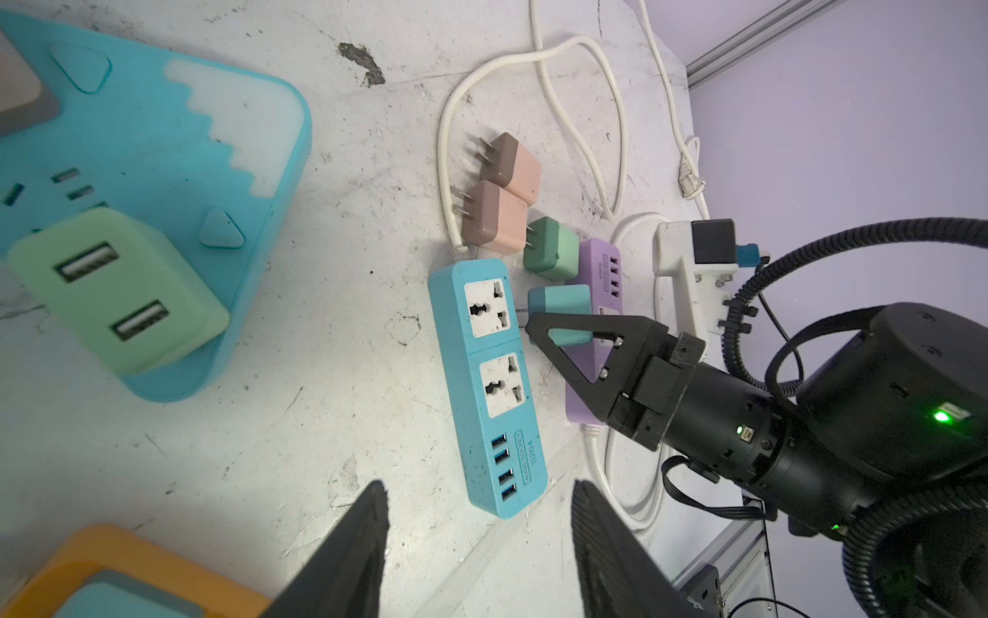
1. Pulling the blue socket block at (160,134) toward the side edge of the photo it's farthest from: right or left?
right
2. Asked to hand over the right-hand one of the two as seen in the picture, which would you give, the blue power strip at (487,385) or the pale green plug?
the blue power strip
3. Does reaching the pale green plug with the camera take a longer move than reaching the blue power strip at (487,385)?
no
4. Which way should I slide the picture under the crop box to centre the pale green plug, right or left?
right
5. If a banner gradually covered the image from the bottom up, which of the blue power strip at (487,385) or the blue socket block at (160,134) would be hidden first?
the blue power strip
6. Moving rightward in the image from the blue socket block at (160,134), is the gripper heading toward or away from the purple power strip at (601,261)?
toward
